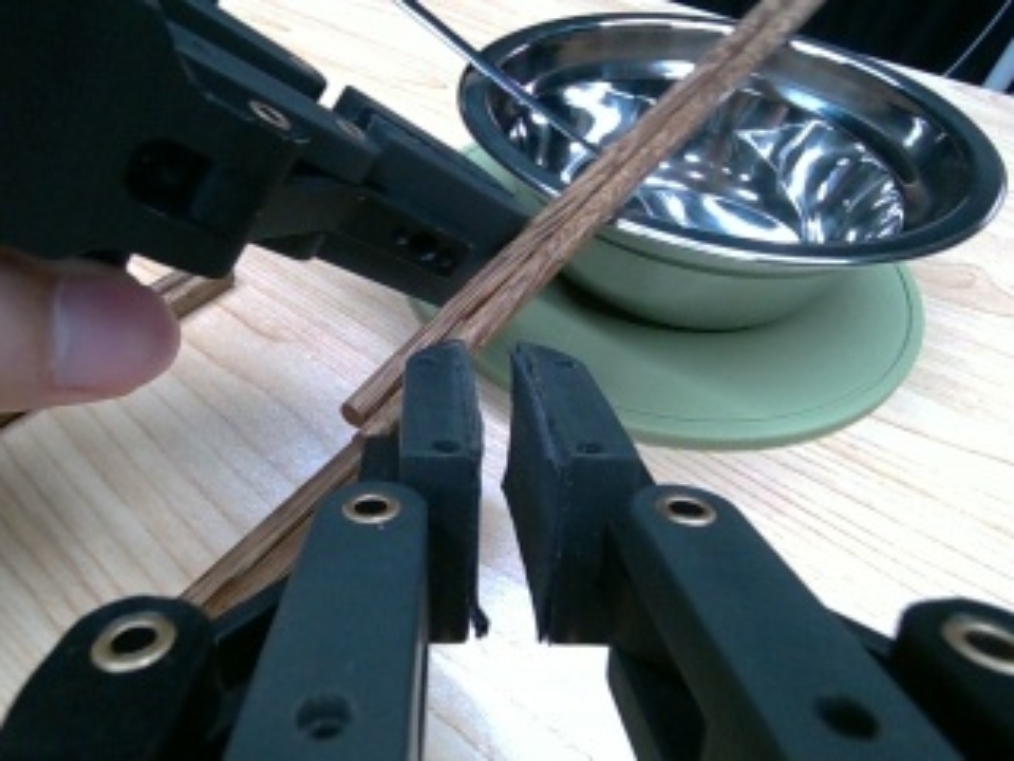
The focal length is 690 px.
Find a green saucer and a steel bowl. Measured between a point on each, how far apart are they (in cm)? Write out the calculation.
Green saucer: at (762, 388), depth ≈ 17.8 cm
Steel bowl: at (831, 179), depth ≈ 20.5 cm
Gap in the image plane ≈ 7.1 cm
Depth gap = 20.5 - 17.8 = 2.7 cm
Distance = √(gap in the image plane² + depth gap²) = √(7.1² + 2.7²) = 7.6 cm
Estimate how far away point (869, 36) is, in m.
1.45
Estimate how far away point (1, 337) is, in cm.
6.8
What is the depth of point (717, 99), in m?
0.16
